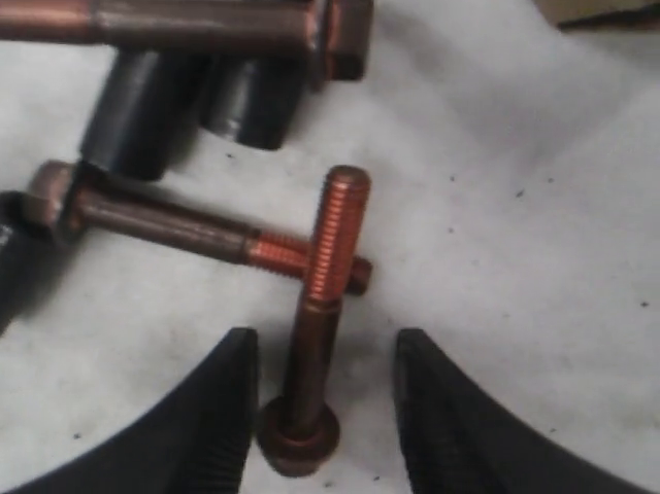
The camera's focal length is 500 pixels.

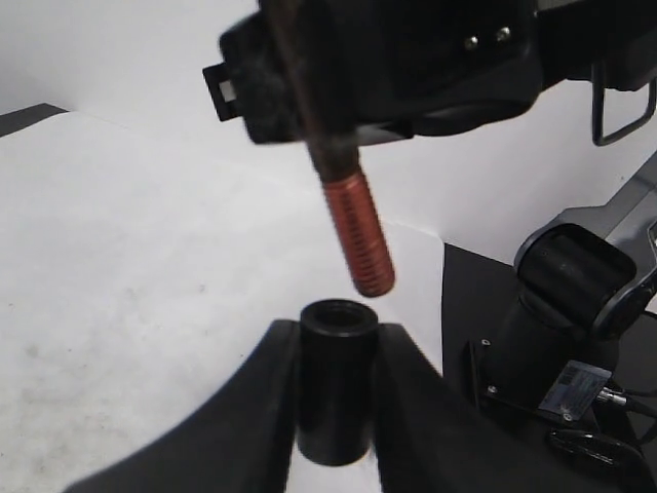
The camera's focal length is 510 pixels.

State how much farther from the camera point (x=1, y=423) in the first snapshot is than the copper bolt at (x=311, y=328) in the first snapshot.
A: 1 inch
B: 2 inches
A
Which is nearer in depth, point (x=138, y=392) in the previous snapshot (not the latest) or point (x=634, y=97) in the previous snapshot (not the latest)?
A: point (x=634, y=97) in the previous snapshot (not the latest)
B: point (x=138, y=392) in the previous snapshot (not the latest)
A
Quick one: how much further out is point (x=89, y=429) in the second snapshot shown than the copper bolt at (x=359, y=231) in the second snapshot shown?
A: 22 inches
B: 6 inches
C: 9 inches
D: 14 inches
C
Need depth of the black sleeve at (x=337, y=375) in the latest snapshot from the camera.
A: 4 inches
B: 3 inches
A
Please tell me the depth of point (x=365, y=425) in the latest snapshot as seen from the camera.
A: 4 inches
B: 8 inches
A
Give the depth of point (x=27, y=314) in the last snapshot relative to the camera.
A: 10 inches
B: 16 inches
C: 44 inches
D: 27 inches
B
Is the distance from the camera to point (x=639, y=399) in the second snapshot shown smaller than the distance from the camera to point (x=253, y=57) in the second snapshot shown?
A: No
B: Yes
A
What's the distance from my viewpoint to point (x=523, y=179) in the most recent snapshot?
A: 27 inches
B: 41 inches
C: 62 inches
A
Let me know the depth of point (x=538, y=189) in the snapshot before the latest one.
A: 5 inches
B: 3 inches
A
